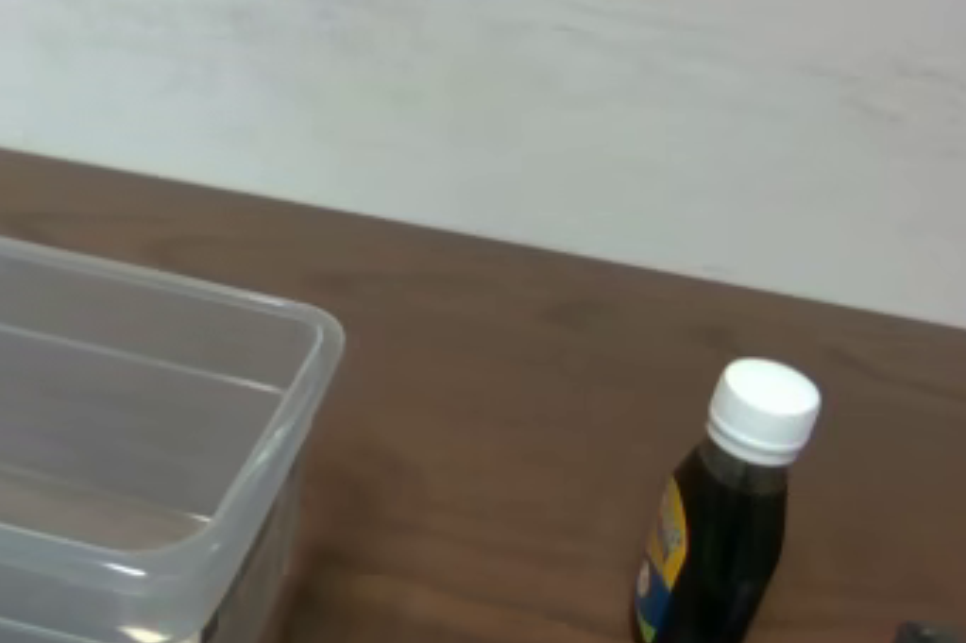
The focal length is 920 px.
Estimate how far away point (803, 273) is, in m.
0.59
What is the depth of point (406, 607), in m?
0.34
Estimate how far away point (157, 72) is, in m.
0.59
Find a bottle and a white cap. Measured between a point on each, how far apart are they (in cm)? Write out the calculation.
Bottle: pixel (718, 533), depth ≈ 28.7 cm
White cap: pixel (766, 400), depth ≈ 27.0 cm
Gap across the image ≈ 4.3 cm
Depth gap = 28.7 - 27.0 = 1.7 cm
Straight-line distance = sqrt(gap across the image^2 + depth gap^2) = sqrt(4.3^2 + 1.7^2) = 4.6 cm
